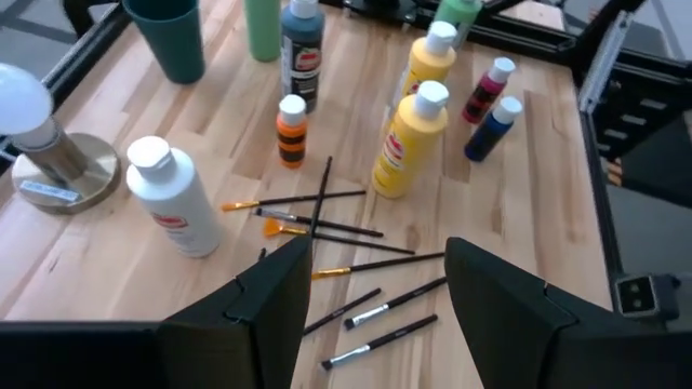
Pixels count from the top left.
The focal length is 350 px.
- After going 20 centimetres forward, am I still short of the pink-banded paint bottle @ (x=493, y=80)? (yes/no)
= yes
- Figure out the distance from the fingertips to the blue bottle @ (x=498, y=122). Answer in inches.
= 15.1
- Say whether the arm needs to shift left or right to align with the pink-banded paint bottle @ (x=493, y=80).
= right
